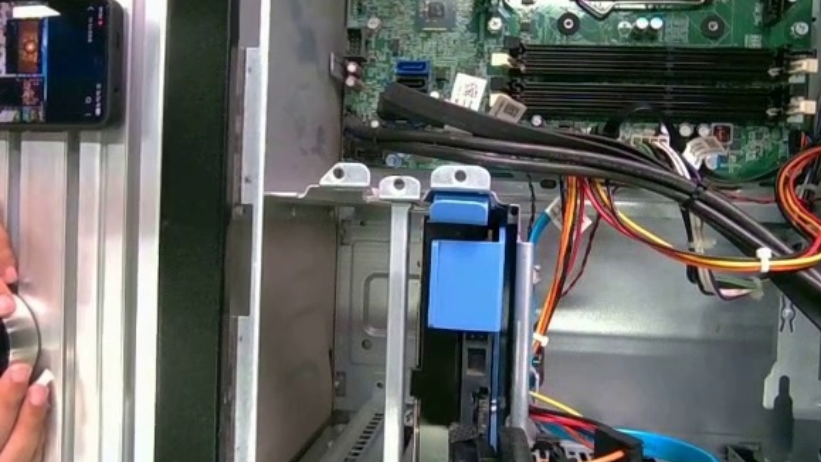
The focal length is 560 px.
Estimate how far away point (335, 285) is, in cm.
32.1
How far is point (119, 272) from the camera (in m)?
0.344
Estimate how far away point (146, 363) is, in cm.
34.2
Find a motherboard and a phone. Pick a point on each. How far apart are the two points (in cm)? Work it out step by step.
Motherboard: at (626, 7), depth ≈ 29.6 cm
Phone: at (61, 40), depth ≈ 32.9 cm
Gap across the image ≈ 32.4 cm
Depth gap = 32.9 - 29.6 = 3.3 cm
Total distance = √(gap across the image² + depth gap²) = √(32.4² + 3.3²) = 32.6 cm
